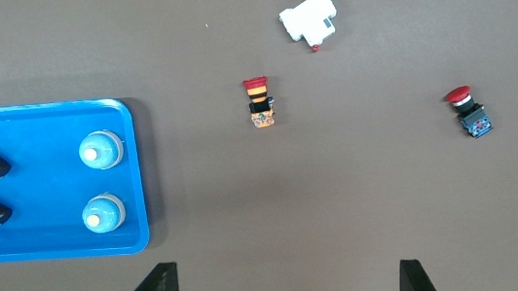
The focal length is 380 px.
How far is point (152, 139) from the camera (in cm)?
62.8
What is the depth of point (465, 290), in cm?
64.8
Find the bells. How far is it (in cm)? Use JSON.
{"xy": [102, 151], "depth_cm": 59.5}
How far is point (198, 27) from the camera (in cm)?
59.7
